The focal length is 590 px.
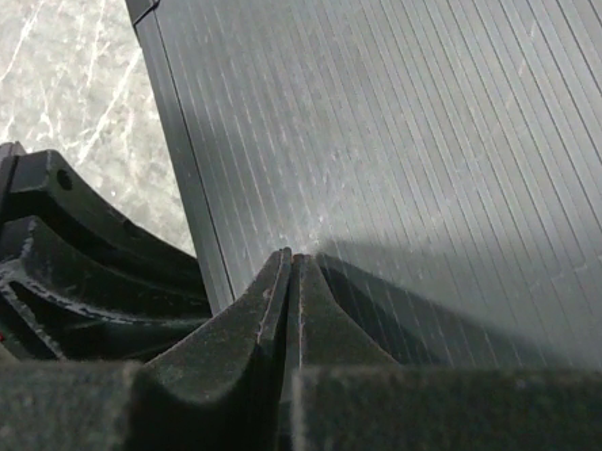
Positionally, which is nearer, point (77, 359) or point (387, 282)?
point (387, 282)

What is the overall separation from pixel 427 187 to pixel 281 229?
0.044 meters

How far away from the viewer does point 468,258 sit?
0.397ft

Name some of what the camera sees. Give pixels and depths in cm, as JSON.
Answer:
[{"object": "ribbed lid", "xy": [545, 73], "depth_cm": 11.0}]

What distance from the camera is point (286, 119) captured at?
153 mm

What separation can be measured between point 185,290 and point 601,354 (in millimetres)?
148

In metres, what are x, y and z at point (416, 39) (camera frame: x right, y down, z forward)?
(0.026, -0.041, 0.127)

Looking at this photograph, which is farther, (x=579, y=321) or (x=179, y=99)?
(x=179, y=99)

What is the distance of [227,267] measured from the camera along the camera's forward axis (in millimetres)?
171

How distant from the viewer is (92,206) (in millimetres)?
206

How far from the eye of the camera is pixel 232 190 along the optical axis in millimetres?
169

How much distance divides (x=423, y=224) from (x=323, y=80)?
45mm

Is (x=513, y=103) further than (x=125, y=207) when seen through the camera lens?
No

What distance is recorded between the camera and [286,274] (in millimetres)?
128

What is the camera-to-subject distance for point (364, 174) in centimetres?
13.8

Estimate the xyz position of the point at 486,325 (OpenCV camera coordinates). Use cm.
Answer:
(3.7, 2.0, 11.9)

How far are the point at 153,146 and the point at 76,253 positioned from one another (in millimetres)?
182

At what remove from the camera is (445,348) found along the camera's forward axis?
125 millimetres
